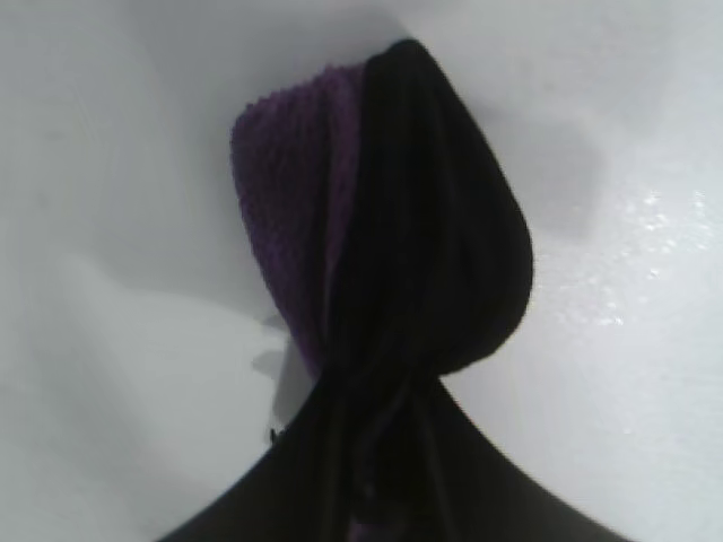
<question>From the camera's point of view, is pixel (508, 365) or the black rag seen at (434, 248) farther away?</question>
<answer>Pixel (508, 365).</answer>
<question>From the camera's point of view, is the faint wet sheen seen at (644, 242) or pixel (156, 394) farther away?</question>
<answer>Pixel (156, 394).</answer>
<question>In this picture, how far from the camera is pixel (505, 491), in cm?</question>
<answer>7.3 centimeters.</answer>
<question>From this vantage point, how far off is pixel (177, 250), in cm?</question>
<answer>15.4 centimeters.</answer>
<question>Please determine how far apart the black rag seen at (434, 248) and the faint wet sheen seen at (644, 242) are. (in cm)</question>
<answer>6.5 centimeters.</answer>
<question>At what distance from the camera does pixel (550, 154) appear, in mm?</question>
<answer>139 millimeters.</answer>
